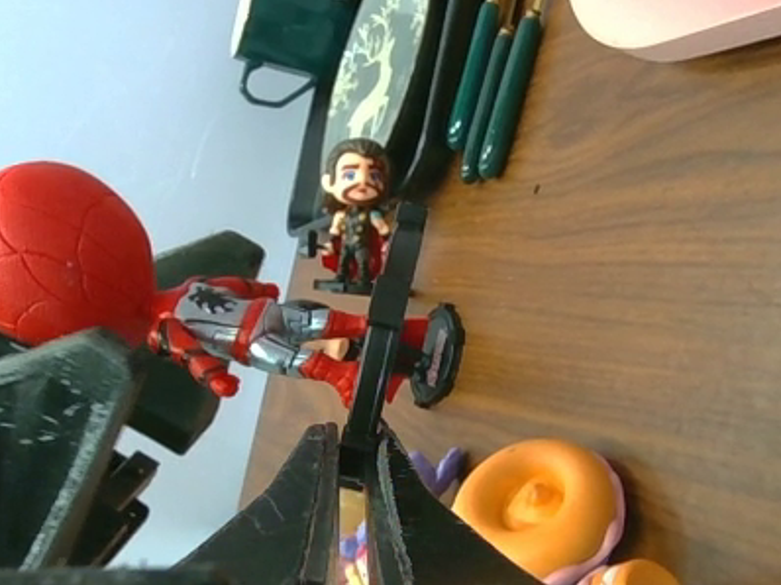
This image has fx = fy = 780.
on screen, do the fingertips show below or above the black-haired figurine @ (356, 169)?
The fingertips appear below the black-haired figurine @ (356, 169) in the photo.
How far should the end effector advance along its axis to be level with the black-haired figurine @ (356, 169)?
Still 29.5 cm.
